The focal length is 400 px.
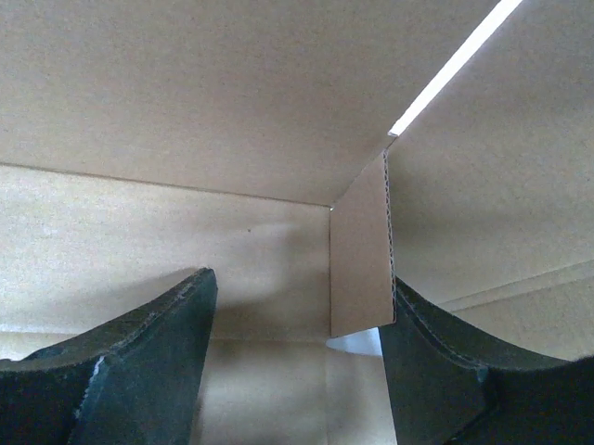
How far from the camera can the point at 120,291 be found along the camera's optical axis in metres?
0.14

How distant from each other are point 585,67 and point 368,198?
71mm

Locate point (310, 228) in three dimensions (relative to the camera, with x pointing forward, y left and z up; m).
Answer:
(0.173, -0.006, -0.003)

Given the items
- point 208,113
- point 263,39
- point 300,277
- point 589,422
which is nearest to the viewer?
point 589,422

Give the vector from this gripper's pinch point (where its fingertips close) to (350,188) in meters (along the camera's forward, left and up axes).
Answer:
(0.008, -0.022, 0.034)

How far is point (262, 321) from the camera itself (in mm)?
154

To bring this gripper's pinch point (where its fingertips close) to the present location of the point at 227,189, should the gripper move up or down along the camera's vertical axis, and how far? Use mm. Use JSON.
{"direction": "up", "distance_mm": 34}

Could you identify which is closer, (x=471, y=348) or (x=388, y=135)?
(x=471, y=348)

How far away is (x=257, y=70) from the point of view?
104 mm

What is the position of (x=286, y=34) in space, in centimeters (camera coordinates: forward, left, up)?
(9.4, 0.2, 4.4)

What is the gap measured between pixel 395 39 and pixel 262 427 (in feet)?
0.43

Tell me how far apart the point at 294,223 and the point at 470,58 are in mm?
94

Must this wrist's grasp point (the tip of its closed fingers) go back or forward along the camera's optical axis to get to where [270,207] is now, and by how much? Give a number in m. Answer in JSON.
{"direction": "forward", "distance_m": 0.021}

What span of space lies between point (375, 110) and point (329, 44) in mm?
28

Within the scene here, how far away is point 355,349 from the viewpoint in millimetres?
162

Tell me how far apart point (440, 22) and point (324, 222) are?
0.325ft

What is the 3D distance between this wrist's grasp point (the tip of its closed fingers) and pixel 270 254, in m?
0.02

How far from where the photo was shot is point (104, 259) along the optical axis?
14.4 cm

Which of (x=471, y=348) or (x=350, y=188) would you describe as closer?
(x=471, y=348)

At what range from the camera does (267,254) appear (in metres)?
0.16

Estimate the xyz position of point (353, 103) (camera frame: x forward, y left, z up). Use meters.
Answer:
(0.115, -0.016, 0.034)

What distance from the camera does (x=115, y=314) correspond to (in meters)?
0.14

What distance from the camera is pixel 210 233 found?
0.16 metres

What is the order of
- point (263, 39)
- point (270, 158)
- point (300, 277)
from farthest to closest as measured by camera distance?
point (300, 277), point (270, 158), point (263, 39)

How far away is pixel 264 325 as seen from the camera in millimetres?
154

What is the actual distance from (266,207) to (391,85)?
0.08 metres
